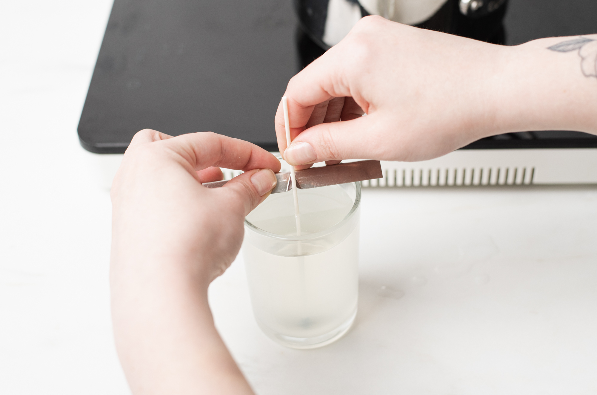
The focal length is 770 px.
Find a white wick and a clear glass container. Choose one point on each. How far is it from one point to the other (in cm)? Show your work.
White wick: at (291, 168), depth ≈ 48.1 cm
Clear glass container: at (304, 265), depth ≈ 48.2 cm
Difference in the image plane ≈ 6.1 cm
Depth difference = 48.2 - 48.1 = 0.1 cm
Total distance = √(difference in the image plane² + depth difference²) = √(6.1² + 0.1²) = 6.1 cm
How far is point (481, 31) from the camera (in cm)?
64.3
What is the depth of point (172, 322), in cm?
38.8
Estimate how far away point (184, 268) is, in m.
0.400
